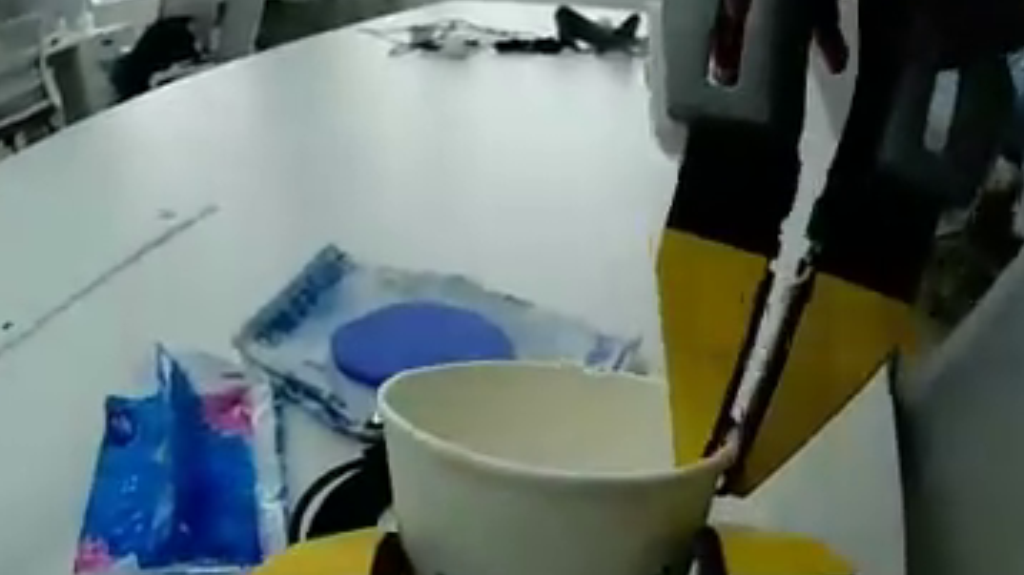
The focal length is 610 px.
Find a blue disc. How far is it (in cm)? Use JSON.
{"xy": [407, 336], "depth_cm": 33.5}
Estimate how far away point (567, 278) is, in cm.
41.5
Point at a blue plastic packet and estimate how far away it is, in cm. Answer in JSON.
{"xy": [187, 499], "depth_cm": 21.6}
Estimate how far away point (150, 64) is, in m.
2.10
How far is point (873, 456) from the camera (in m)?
0.27
